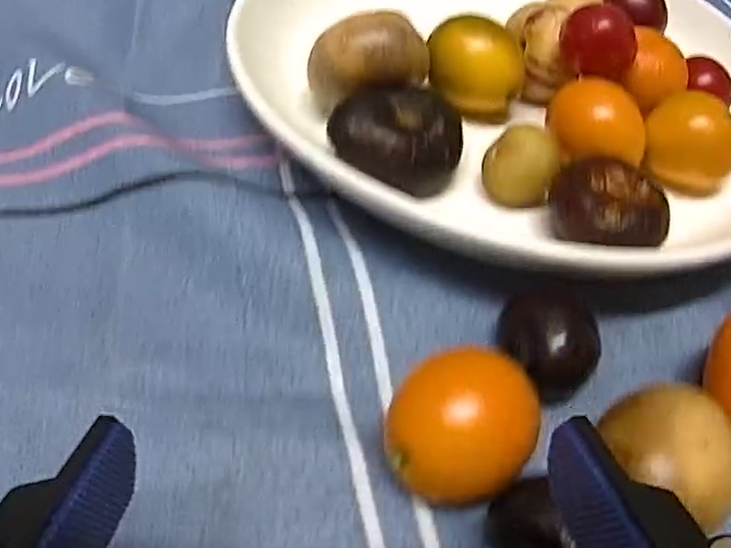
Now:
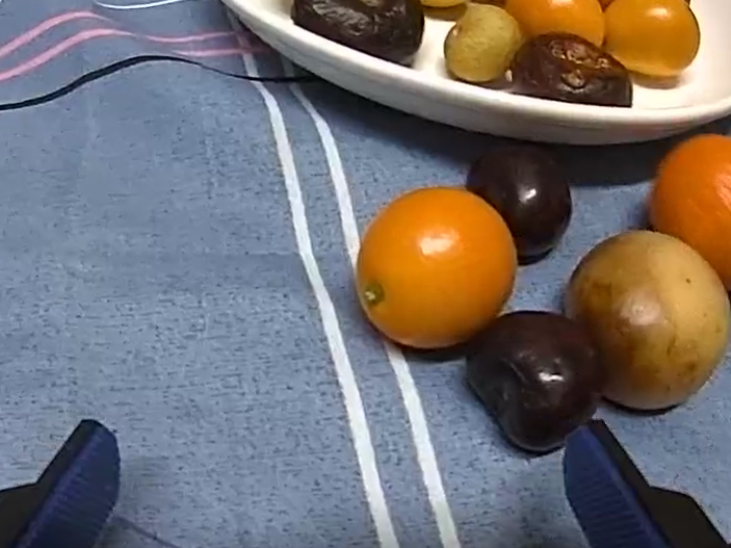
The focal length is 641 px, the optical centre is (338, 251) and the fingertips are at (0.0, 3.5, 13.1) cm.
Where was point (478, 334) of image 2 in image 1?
[498, 493]
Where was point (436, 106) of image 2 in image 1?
[471, 248]
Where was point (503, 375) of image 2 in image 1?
[521, 540]
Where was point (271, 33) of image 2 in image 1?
[306, 160]
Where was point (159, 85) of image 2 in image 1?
[193, 206]
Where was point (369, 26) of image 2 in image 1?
[406, 151]
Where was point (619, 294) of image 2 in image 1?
[637, 457]
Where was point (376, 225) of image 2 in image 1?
[405, 389]
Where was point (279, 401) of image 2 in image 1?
[307, 547]
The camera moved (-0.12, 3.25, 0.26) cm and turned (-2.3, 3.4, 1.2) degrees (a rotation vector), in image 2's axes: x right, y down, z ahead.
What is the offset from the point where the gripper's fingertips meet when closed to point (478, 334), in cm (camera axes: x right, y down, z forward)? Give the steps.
Match in image 1: (498, 493)
Lens distortion: too large to triangulate
Depth by eye: about 14.2 cm
Right of the camera = (x - centre x) * depth / focal length = (478 - 338) * 14.2 / 641 = 3.1 cm
Down from the camera = (y - centre y) * depth / focal length = (334 - 251) * 14.2 / 641 = 1.8 cm
Offset = (right, down, depth) - fingertips = (3.1, 1.8, 14.2) - (0.0, 3.5, 13.1) = (3.1, -1.7, 1.1) cm
Between the fingers? maybe
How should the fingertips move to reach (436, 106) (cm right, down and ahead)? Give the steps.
Match in image 1: (471, 248)
Lens distortion: small
Without the rotation = (471, 248) rotated by (2.3, -3.4, -1.2) degrees = (432, 220)
Shift in y = 220 - 106 = 114 px
Pixels from centre = 220 - 251 = -31 px
Depth = (focal length * move down - pixels from centre * move ahead) / shift = (641 * 3.25 - (-31) * 0.26) / 114 = (2083.25 - (-8.06)) / 114 = 2091.31 / 114 = 18.3 cm
Right of the camera: about 2.9 cm
Down from the camera: about -4.3 cm
Offset = (right, down, depth) - fingertips = (2.9, -4.3, 18.3) - (0.0, 3.5, 13.1) = (2.9, -7.8, 5.2) cm
Between the fingers? no
